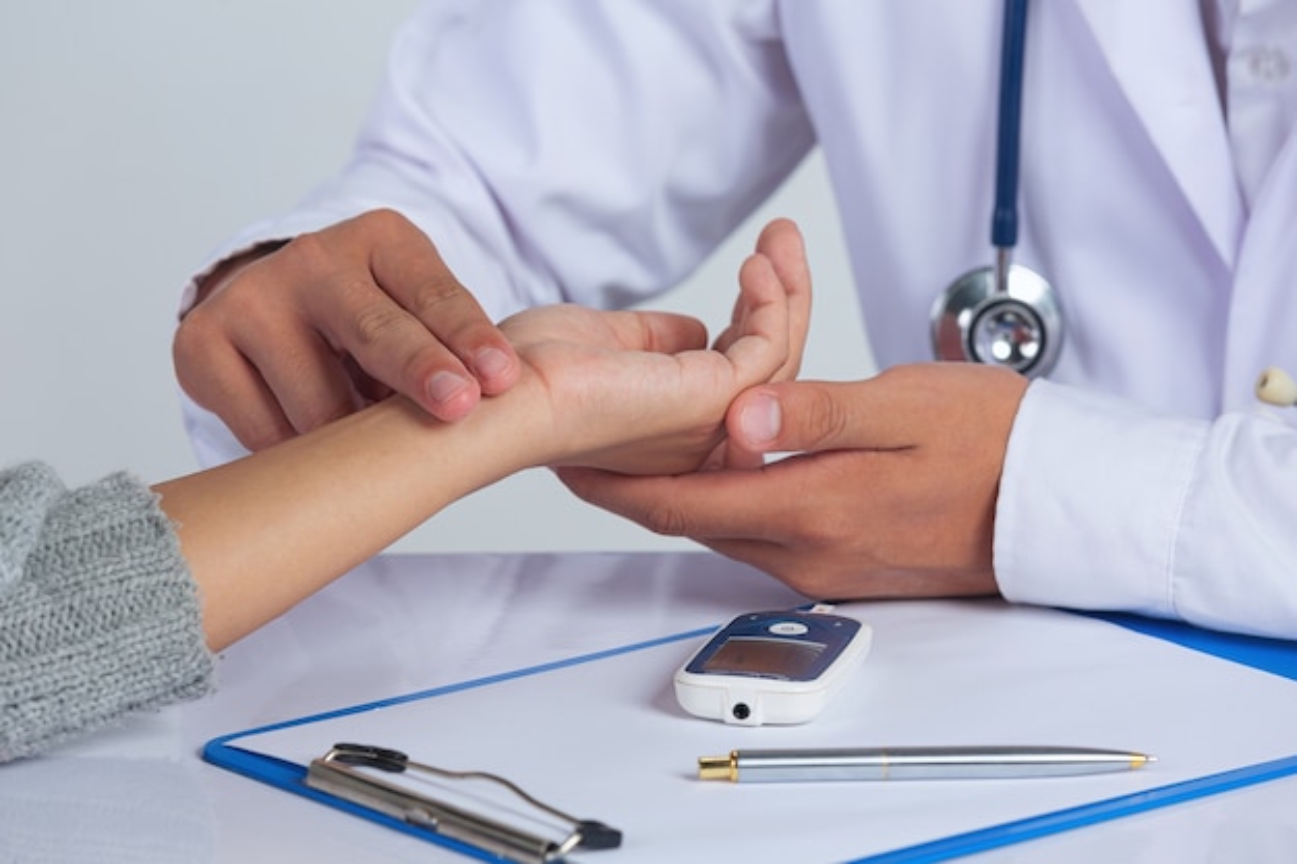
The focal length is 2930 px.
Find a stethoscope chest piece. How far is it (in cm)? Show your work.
Position in the image: (999, 322)
Edge pixels: (933, 313), (1061, 328)
Apparent span = √((1061 - 933)² + (328 - 313)²) = 129 px
Physical span ≈ 5.0 cm
Depth = focal length · physical span / apparent span = 2930 · 5.0 / 129 = 113.6 cm
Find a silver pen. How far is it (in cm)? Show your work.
Position in the image: (914, 763)
Edge pixels: (699, 767), (1155, 759)
Apparent span = √((1155 - 699)² + (767 - 759)²) = 456 px
Physical span ≈ 12.4 cm
Depth = focal length · physical span / apparent span = 2930 · 12.4 / 456 = 79.7 cm
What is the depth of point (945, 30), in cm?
119.3
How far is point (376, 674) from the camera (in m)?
0.911
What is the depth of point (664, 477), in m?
0.977
